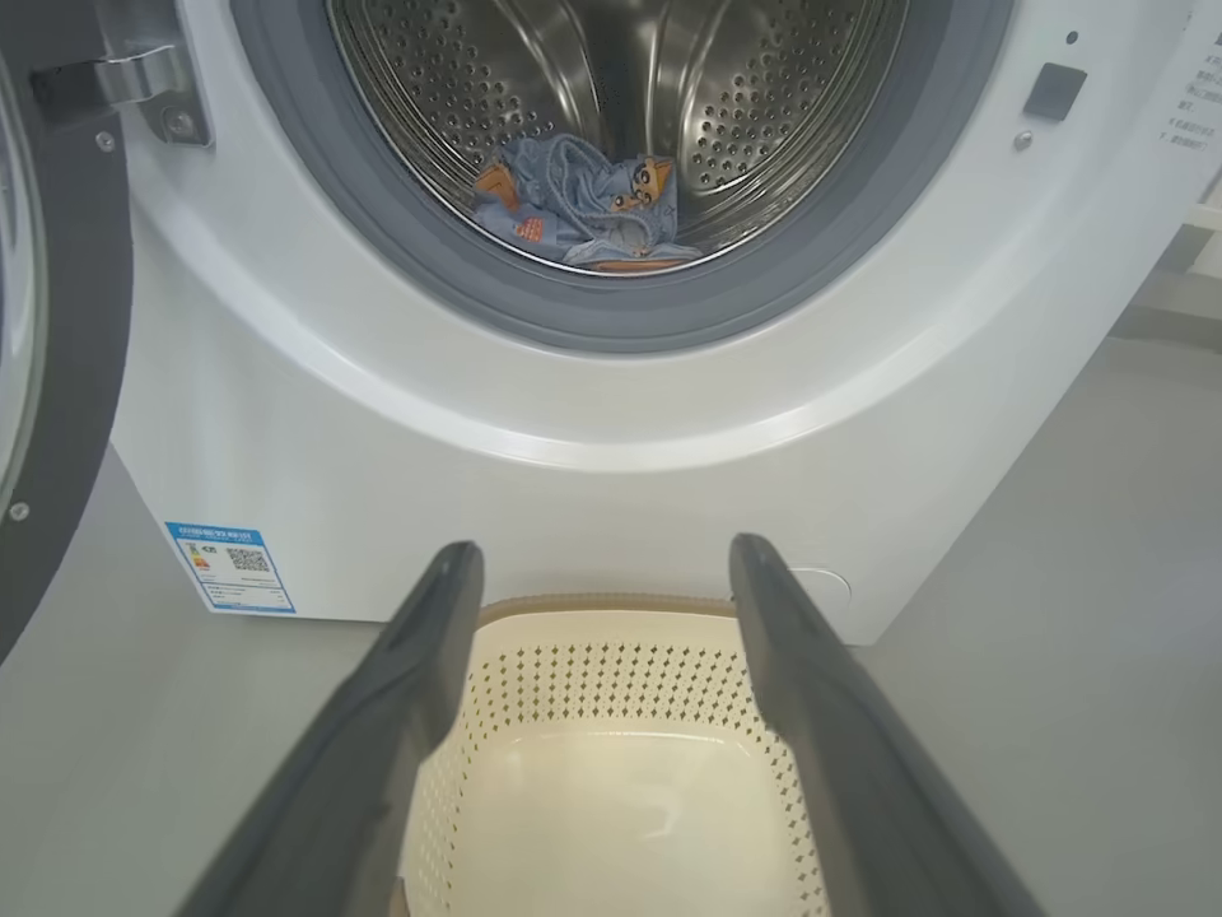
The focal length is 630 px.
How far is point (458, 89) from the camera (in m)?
0.533
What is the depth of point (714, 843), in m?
0.429
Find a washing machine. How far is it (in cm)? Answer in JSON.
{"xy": [157, 259], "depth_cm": 28.8}
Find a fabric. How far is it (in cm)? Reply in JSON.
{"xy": [581, 208], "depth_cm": 43.2}
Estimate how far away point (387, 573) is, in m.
0.455
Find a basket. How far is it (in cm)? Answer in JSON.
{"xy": [609, 804], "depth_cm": 44.2}
